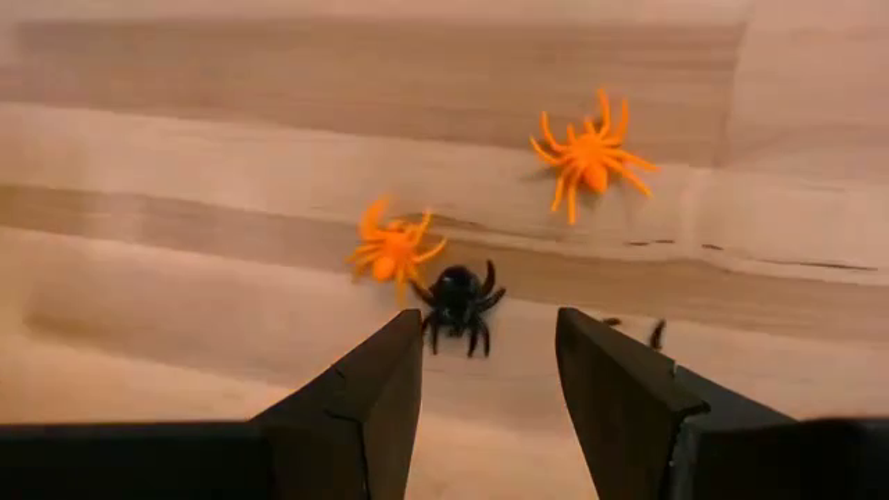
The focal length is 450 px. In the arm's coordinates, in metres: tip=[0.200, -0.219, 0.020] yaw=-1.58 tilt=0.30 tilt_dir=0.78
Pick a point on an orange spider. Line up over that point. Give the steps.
Orange spider: at (386, 250)
Going straight down, the gripper lands at: (507, 299)
Gap right in the picture ≈ -0.036 m
Gap up in the picture ≈ 0.014 m
Picture right, in the arm's axes = (cos(yaw), sin(yaw)) = (cos(-1.58), sin(-1.58)) = (-0.009, -1.000)
Picture up, in the arm's axes = (-sin(yaw), cos(yaw)) = (1.000, -0.009)
Move = gap right × picture right + gap up × picture up = -0.036 × (-0.009, -1.000) + 0.014 × (1.000, -0.009) = (0.014, 0.036) m
New position = tip + move = (0.200, -0.219) + (0.014, 0.036) = (0.214, -0.183) m
Distance to move = √(0.014² + 0.036²) = 0.039 m
Lined up already (within 0.02 m)? 0.039 ≥ 0.02, so no
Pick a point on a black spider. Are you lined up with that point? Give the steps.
Black spider: at (459, 297)
Going straight down, the gripper lands at: (507, 299)
Gap right in the picture ≈ -0.014 m
Gap up in the picture ≈ 0.000 m
Picture right, in the arm's axes = (cos(yaw), sin(yaw)) = (cos(-1.58), sin(-1.58)) = (-0.009, -1.000)
Picture up, in the arm's axes = (-sin(yaw), cos(yaw)) = (1.000, -0.009)
Move = gap right × picture right + gap up × picture up = -0.014 × (-0.009, -1.000) + 0.000 × (1.000, -0.009) = (0.000, 0.014) m
New position = tip + move = (0.200, -0.219) + (0.000, 0.014) = (0.200, -0.205) m
Distance to move = √(0.000² + 0.014²) = 0.014 m
Lined up (within 0.02 m)? 0.014 < 0.02, so yes
